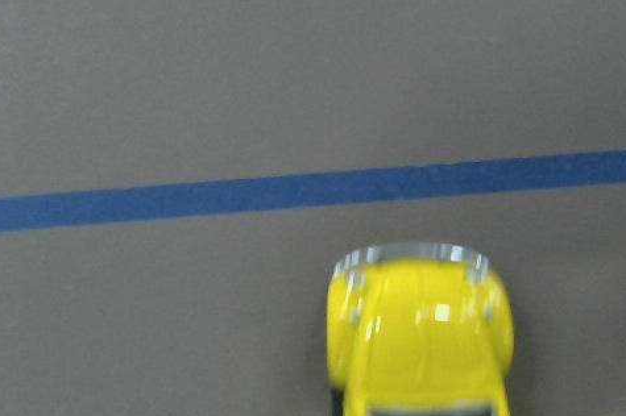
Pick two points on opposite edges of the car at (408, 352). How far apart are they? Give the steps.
Physical size ≈ 4.8 cm
Edge pixels: (327, 352), (513, 352)
Size in pixels = 513 − 327 = 186 px
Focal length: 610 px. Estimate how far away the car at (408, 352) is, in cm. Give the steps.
Distance from the camera = focal length × physical size ÷ size in pixels = 610 × 4.8 ÷ 186 = 15.7 cm
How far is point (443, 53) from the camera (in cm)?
19.4
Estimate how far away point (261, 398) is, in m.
0.17
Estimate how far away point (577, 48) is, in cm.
19.5
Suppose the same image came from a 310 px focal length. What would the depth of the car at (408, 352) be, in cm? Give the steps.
Distance from the camera = focal length × physical size ÷ size in pixels = 310 × 4.8 ÷ 186 = 8.0 cm
